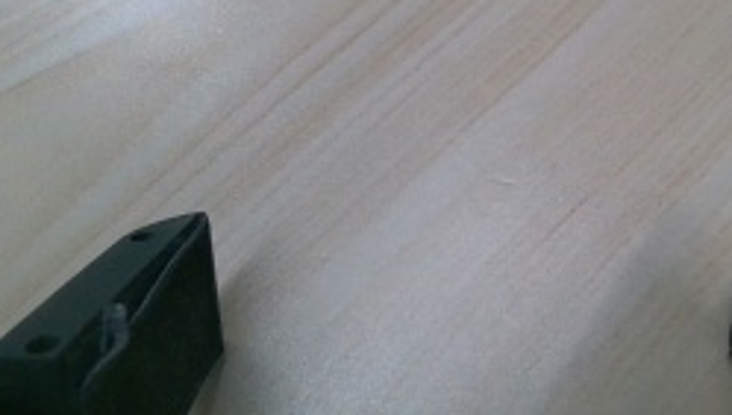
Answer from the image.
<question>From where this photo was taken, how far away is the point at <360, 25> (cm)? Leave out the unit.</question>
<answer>13.8</answer>
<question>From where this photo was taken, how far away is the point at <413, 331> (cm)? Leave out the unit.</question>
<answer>10.6</answer>
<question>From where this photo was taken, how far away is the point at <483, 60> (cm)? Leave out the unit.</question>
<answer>13.1</answer>
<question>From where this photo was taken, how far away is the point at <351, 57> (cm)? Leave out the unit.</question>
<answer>13.4</answer>
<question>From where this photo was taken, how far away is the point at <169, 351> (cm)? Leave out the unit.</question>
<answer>7.7</answer>
